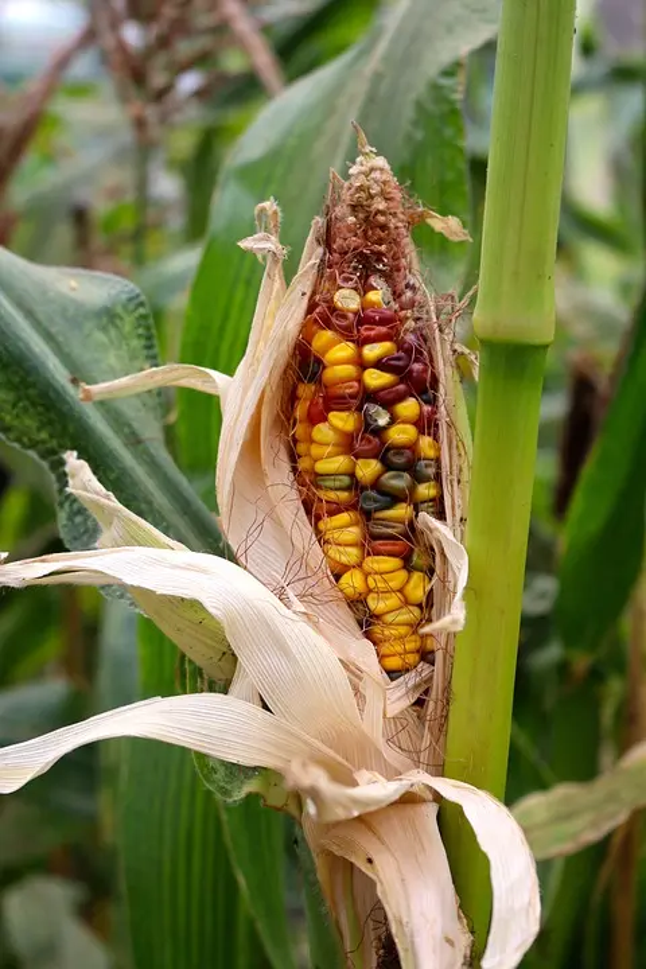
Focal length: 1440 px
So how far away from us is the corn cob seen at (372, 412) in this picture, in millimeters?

It's roughly 385 mm from the lens.

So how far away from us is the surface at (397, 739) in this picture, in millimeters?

It's roughly 385 mm from the lens.

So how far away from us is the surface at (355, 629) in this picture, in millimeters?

It's roughly 385 mm from the lens.

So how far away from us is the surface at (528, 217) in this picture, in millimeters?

It's roughly 337 mm from the lens.

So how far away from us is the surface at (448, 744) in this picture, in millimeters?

It's roughly 375 mm from the lens.

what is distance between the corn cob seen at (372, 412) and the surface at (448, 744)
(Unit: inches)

It's about 3.5 in.

